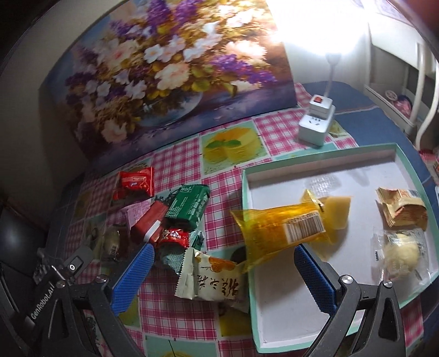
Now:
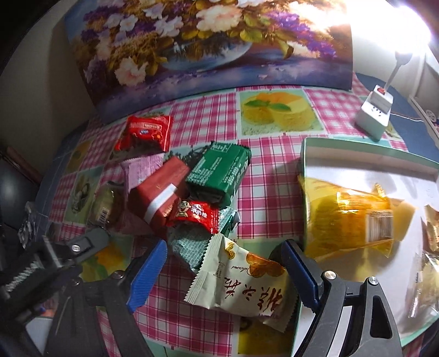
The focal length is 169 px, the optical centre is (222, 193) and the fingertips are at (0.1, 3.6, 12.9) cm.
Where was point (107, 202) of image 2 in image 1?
[115, 240]
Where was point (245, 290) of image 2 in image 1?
[211, 282]
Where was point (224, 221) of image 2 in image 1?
[192, 239]
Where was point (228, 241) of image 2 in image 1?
[197, 251]
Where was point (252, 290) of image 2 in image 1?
[216, 282]
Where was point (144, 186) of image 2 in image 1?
[139, 224]
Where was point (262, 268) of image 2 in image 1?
[220, 265]
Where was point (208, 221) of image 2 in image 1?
[182, 240]
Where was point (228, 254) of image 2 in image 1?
[197, 259]
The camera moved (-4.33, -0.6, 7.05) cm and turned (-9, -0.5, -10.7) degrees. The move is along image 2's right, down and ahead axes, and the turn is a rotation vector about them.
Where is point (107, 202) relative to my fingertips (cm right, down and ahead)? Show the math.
Match in image 1: (115, 240)
Lens distortion: too large to triangulate
Depth ≈ 18.8 cm
Right of the camera ≈ -15.3 cm
Down from the camera ≈ 1.3 cm
Offset = (right, down, depth) - fingertips = (-15.3, 1.3, 18.8) - (0.1, 3.6, 12.9) = (-15.4, -2.3, 5.9) cm
Is that point where the fingertips would close? no
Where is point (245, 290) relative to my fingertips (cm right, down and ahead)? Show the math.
Match in image 1: (211, 282)
Lens distortion: too large to triangulate
Depth ≈ 11.2 cm
Right of the camera ≈ 1.7 cm
Down from the camera ≈ 7.4 cm
Offset = (right, down, depth) - fingertips = (1.7, 7.4, 11.2) - (0.1, 3.6, 12.9) = (1.6, 3.8, -1.7) cm
Is that point where the fingertips would close? no
